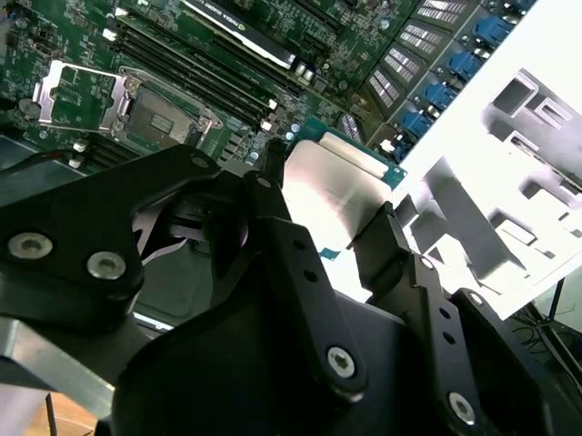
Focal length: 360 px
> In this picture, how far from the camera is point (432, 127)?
Point (432, 127) is at a depth of 192 millimeters.
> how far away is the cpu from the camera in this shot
In this image, the depth of the cpu is roughly 147 millimeters.
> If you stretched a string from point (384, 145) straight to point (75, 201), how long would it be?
Going straight from point (384, 145) to point (75, 201) covers 203 millimeters.
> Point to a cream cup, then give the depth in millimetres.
I don't see any cream cup in this image.
